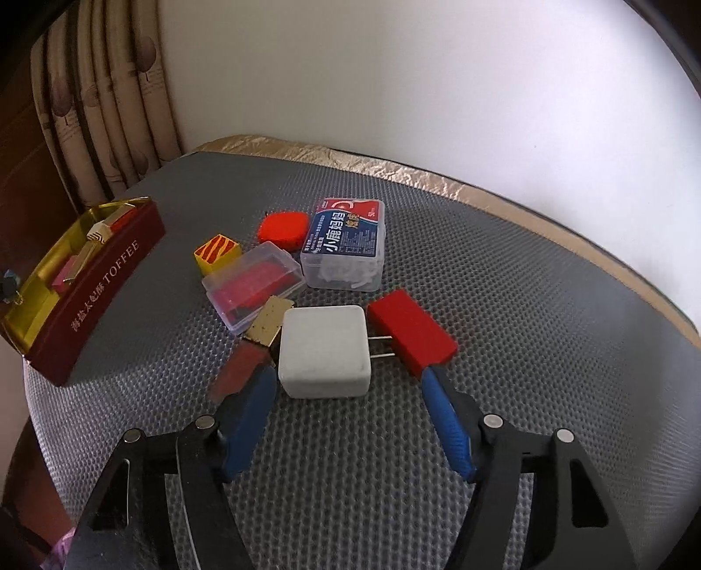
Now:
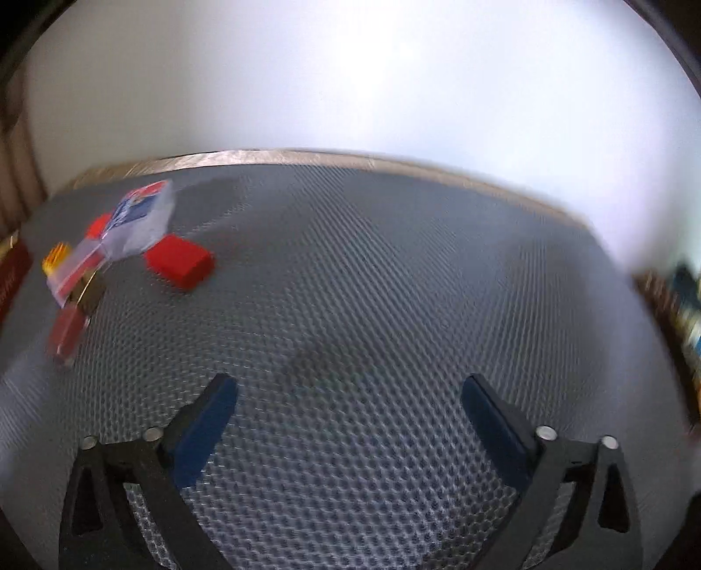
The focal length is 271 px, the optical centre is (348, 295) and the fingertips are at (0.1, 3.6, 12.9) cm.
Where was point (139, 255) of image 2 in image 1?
[346, 292]
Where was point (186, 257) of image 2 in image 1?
[425, 339]
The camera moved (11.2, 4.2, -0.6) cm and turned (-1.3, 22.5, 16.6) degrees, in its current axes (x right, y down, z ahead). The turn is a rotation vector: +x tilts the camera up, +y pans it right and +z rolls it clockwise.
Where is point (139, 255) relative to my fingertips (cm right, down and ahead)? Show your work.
In image 1: (346, 292)
Lens distortion: too large to triangulate
Depth ≈ 19.2 cm
Right of the camera ≈ -19.2 cm
Down from the camera ≈ -3.6 cm
Offset = (right, down, depth) - fingertips = (-19.2, -3.6, 19.2) - (0.1, 3.6, 12.9) = (-19.3, -7.2, 6.3) cm
Between the fingers? no
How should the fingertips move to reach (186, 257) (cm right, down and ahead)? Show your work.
In image 1: (425, 339)
Lens distortion: too large to triangulate
Depth ≈ 18.0 cm
Right of the camera ≈ -12.5 cm
Down from the camera ≈ -2.9 cm
Offset = (right, down, depth) - fingertips = (-12.5, -2.9, 18.0) - (0.1, 3.6, 12.9) = (-12.6, -6.5, 5.1) cm
Between the fingers? no
